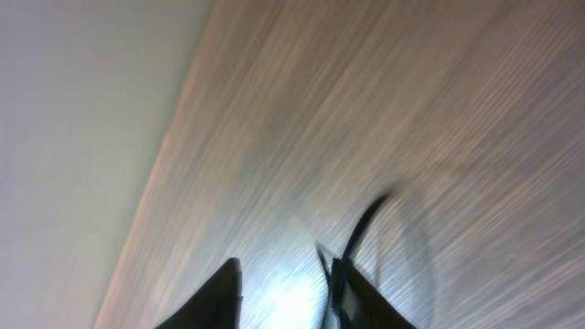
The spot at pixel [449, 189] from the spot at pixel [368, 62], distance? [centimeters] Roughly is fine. 13
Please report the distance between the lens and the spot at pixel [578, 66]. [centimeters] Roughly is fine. 19
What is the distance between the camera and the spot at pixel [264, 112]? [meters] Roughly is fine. 0.36
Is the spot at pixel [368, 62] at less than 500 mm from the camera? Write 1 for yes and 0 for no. 1
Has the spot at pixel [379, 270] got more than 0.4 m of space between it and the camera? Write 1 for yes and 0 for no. 0
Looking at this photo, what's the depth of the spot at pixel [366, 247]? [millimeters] 276
